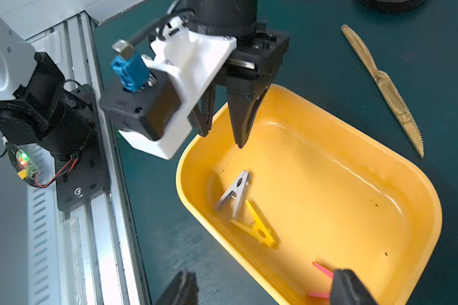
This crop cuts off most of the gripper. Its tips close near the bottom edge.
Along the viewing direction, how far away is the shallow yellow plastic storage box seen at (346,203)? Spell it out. Three hundred thirty-nine millimetres.
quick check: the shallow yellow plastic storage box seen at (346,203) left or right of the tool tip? Right.
